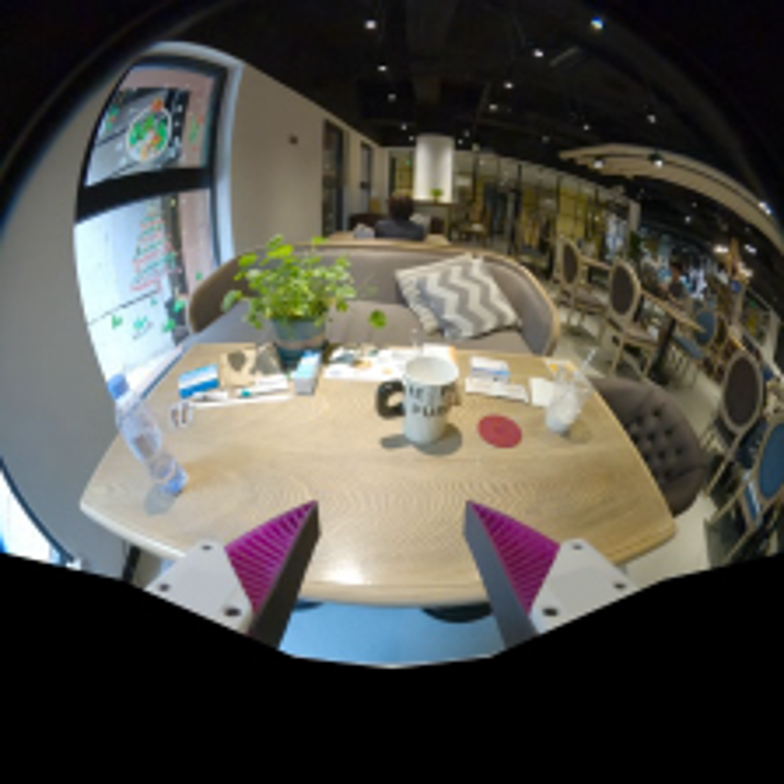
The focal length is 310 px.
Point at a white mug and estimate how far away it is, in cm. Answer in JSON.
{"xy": [428, 386], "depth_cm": 44.9}
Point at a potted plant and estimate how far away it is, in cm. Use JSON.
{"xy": [292, 292], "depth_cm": 61.1}
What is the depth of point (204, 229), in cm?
143.5
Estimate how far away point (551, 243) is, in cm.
530.1
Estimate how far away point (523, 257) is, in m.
5.318
